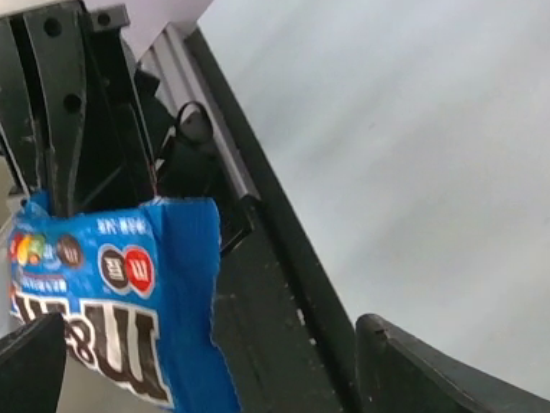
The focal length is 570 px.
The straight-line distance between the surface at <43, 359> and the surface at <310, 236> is thirty-seven centimetres.
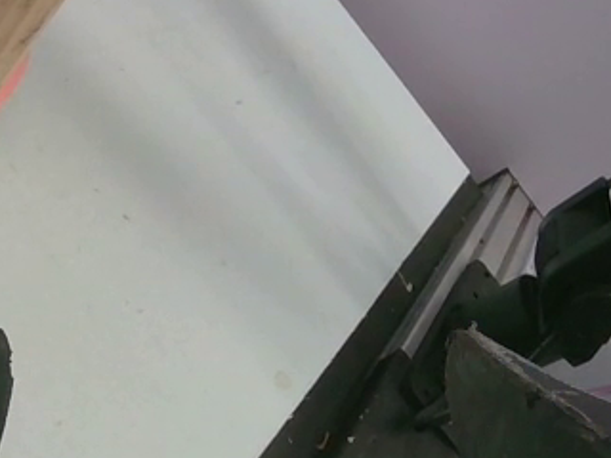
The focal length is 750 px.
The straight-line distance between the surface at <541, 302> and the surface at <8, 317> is thirty-three centimetres.
